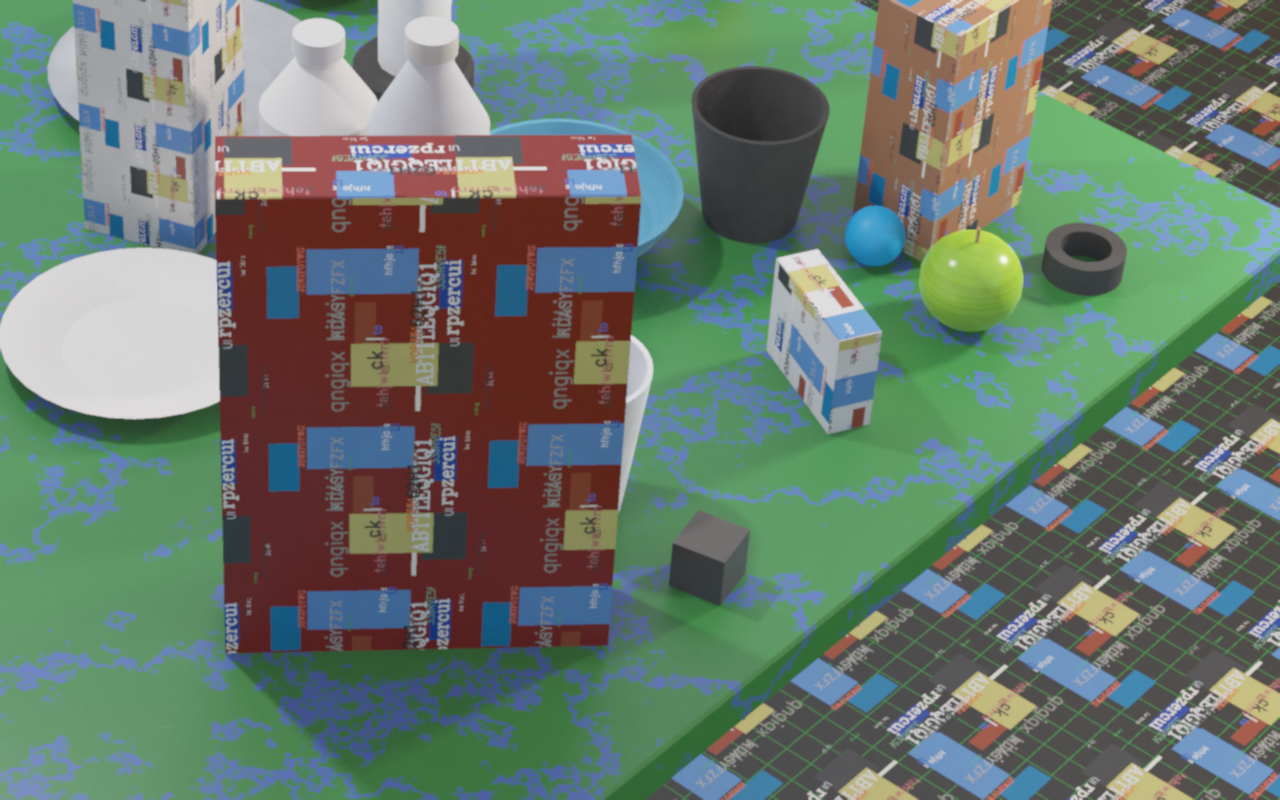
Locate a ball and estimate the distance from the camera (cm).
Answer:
[875, 235], 205.7 cm

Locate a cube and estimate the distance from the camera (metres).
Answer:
[709,557], 1.816 metres

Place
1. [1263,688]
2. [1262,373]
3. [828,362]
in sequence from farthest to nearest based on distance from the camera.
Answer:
[1262,373]
[1263,688]
[828,362]

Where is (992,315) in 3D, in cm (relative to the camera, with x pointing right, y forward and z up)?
(21.0, 200.9, 5.0)

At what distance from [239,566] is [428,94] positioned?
311 mm

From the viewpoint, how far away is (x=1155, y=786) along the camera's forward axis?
2658 mm

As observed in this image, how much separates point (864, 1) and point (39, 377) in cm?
175.1

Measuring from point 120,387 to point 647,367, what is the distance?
322 millimetres

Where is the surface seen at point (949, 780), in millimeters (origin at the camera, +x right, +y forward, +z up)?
(243, 2650, -299)

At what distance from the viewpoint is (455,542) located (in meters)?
1.745

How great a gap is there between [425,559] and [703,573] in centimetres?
16.4

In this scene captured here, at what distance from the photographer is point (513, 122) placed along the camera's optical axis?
2.180m

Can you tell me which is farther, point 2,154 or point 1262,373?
point 1262,373

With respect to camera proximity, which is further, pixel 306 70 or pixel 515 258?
pixel 306 70

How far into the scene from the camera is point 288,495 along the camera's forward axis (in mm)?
1715

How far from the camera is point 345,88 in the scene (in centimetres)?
195.3

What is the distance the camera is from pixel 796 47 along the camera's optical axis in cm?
226.9

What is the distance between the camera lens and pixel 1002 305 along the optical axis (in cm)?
200.8

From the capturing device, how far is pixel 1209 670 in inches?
108.90
